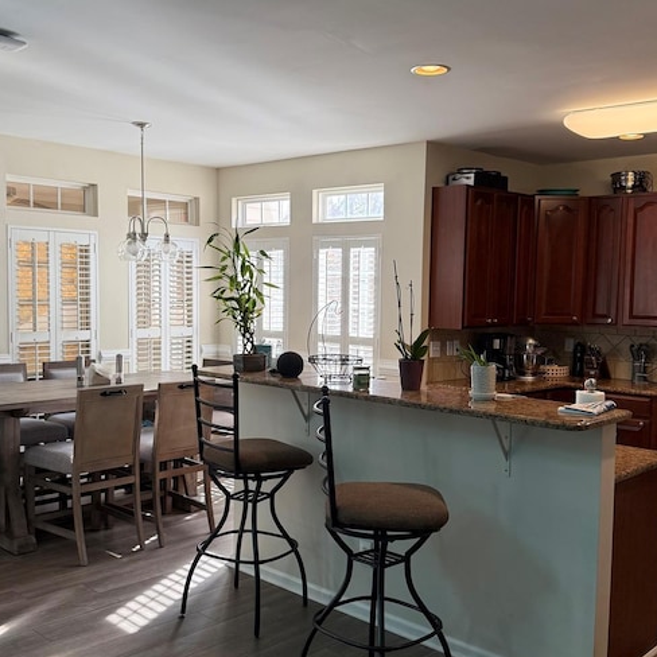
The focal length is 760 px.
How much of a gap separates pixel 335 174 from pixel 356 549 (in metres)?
3.68

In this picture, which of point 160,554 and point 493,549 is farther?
point 160,554

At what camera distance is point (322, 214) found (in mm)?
6706

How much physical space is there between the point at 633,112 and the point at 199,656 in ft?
12.8

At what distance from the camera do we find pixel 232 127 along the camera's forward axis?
5.39 m

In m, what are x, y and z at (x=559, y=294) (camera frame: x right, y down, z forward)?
(1.90, -0.28, 6.27)

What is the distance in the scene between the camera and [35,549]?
14.8 feet

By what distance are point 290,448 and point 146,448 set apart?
161cm

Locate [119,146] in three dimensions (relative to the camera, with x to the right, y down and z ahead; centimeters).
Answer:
(-176, -153, 641)

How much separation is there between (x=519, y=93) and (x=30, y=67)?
264cm

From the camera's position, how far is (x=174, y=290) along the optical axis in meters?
7.37

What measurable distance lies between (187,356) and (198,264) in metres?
0.92

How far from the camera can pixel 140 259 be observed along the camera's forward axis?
5.84 meters

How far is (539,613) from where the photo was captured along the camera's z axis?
3.01 meters

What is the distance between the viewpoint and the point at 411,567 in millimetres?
3437

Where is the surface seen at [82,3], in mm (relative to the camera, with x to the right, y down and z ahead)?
(-978, -1293, 3047)

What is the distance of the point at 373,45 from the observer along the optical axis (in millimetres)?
3475

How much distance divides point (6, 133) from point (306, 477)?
13.0 ft

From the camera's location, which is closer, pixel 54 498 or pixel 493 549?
pixel 493 549

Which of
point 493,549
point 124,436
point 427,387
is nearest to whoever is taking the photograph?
point 493,549

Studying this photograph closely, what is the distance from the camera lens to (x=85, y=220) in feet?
21.7

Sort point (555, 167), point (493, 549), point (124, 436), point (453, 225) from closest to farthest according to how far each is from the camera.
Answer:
1. point (493, 549)
2. point (124, 436)
3. point (453, 225)
4. point (555, 167)
